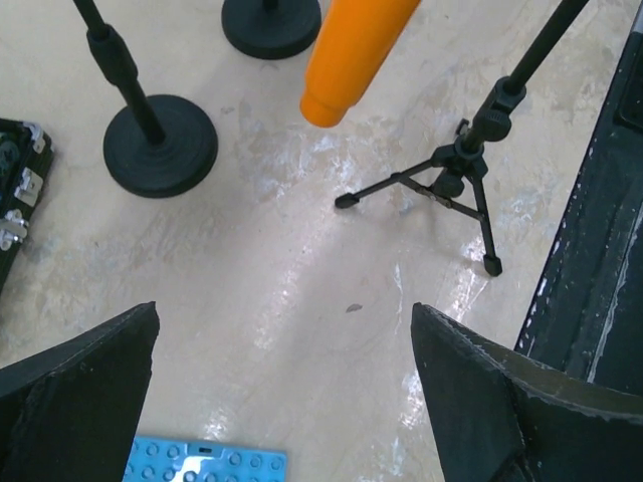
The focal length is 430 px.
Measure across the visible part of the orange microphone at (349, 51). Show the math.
True size ≈ 3.0 cm
Endpoints: (320, 33), (378, 69)
Apparent size = √((378 - 320)² + (69 - 33)²) = 68 px
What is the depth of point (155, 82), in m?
0.454
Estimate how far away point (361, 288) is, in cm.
39.2
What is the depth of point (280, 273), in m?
0.394
